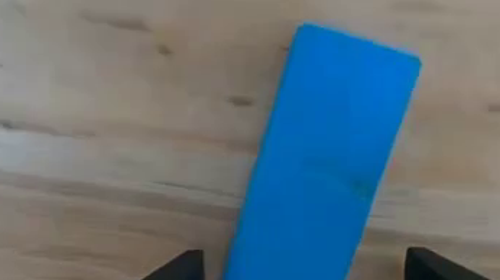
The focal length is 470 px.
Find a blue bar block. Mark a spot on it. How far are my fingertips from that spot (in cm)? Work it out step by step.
Where the fingertips would meet: at (311, 266), depth ≈ 10.9 cm
Blue bar block: at (348, 77), depth ≈ 9.1 cm
Forward = object depth - fingertip depth = 9.1 - 10.9 = -1.8 cm
Right of the fingertips ≈ 0.6 cm
Down from the fingertips ≈ -4.0 cm
Distance = √(forward² + right² + down²) = √((-1.8)² + 0.6² + (-4.0)²) = 4.4 cm
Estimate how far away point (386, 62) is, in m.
0.090
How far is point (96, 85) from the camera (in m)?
0.105
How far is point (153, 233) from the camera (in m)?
0.113
